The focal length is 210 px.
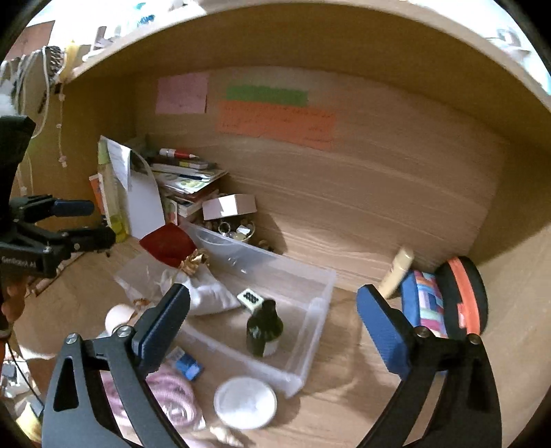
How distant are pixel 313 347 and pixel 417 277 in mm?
236

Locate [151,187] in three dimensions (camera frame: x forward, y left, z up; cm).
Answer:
(30.7, 20.0, 7.0)

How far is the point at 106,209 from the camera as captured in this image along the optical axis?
33.2 cm

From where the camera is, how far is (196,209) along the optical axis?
0.36 meters

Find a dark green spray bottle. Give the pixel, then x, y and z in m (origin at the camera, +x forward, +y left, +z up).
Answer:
(263, 327), at (0.210, 0.009, -0.105)

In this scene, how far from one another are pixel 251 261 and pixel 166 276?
13.1cm

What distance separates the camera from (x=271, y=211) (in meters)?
0.40

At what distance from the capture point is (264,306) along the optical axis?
202 mm

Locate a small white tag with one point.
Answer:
(250, 297)

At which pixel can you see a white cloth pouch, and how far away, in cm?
(210, 293), 27.0 cm

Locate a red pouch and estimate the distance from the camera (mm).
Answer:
(168, 243), 282 mm

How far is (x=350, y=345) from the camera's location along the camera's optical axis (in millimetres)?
260

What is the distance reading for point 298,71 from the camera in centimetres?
26.3

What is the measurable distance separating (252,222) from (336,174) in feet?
0.58

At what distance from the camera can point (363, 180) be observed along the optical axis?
31.2cm

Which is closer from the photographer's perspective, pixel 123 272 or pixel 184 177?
pixel 123 272

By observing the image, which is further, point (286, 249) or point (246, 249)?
point (286, 249)

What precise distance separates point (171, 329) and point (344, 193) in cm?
31.9

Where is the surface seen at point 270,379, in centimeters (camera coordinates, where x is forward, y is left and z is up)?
(17.3, 0.2, -14.9)

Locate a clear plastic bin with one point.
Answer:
[309, 286]

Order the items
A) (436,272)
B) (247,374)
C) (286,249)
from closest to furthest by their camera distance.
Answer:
(247,374)
(436,272)
(286,249)

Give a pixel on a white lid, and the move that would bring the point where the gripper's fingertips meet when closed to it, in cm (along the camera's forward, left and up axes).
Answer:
[245, 401], offset (3.4, 2.8, -13.9)

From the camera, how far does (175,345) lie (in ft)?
0.75
